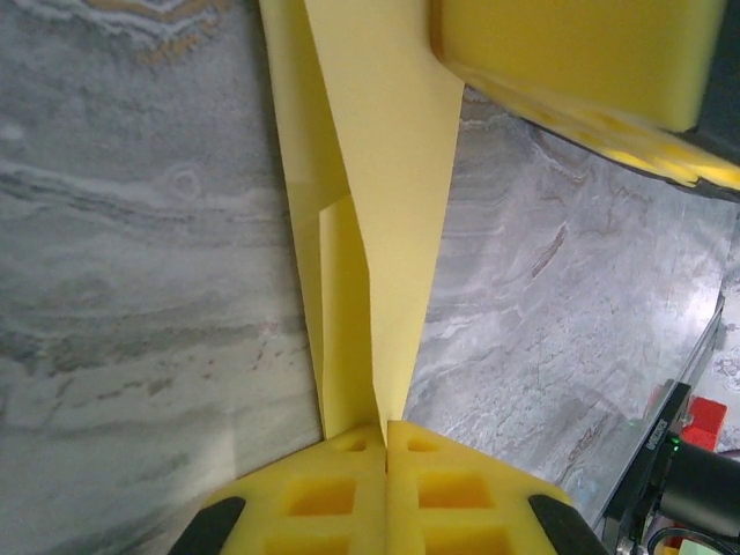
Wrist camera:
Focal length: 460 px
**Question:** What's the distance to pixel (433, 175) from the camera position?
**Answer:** about 8.5 centimetres

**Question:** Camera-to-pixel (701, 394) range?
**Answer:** about 58.3 centimetres

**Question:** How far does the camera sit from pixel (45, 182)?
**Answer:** about 4.5 centimetres

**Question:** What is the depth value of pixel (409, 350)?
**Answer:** about 9.0 centimetres

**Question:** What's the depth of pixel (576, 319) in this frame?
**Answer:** about 17.2 centimetres

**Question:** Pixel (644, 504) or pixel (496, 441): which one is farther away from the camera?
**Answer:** pixel (644, 504)

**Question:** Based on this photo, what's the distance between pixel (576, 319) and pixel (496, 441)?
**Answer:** about 6.0 centimetres

